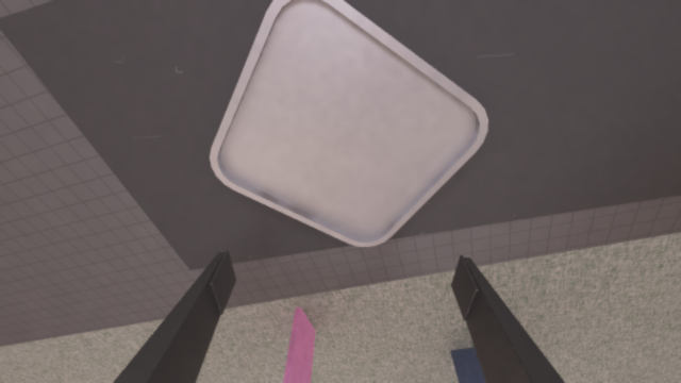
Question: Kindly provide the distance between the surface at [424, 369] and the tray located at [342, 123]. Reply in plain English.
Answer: Around 2339 mm.

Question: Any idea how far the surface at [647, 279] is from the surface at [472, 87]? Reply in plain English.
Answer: Roughly 1990 mm in a straight line.

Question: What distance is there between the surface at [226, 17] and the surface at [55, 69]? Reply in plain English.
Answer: 139 mm or so.

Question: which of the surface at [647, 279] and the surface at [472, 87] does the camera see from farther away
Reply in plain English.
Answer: Looks like the surface at [647, 279].

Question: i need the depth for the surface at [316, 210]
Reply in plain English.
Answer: Roughly 284 mm.

